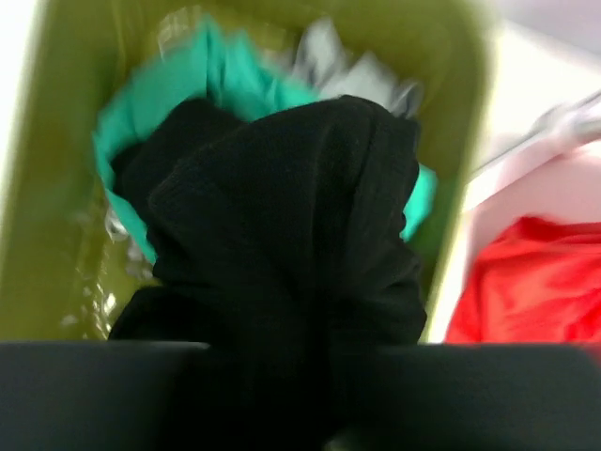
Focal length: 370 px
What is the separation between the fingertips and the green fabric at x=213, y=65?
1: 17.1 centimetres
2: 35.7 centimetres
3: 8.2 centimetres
1: 17.1 centimetres
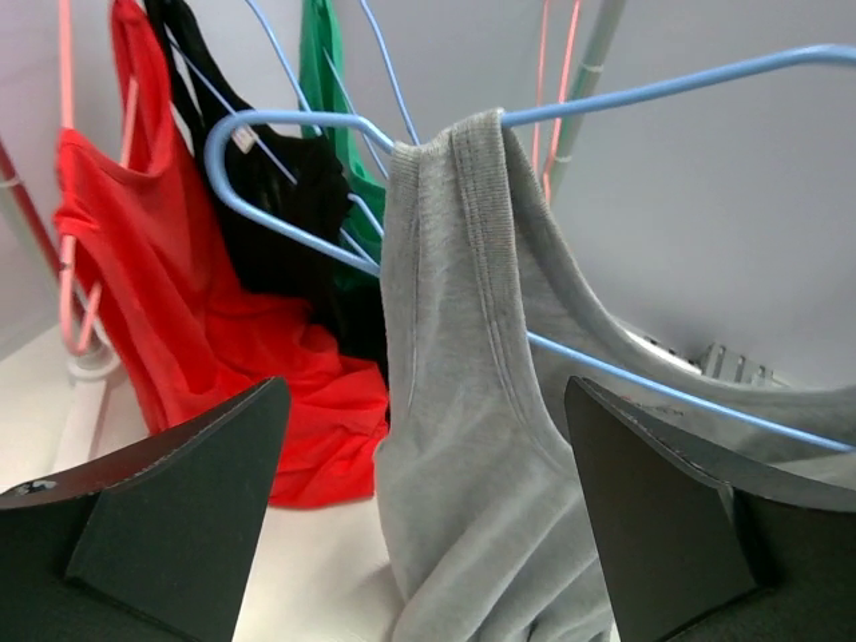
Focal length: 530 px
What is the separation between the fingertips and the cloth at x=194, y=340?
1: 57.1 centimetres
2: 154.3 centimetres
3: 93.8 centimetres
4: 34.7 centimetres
4: 34.7 centimetres
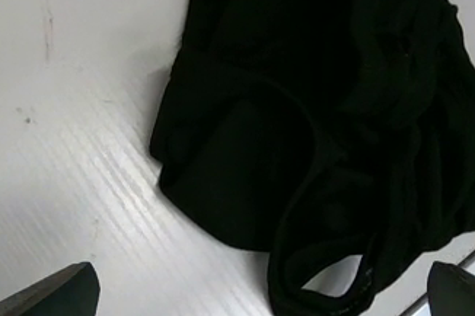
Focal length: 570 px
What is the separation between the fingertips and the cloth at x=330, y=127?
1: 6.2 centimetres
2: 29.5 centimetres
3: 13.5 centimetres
3: 13.5 centimetres
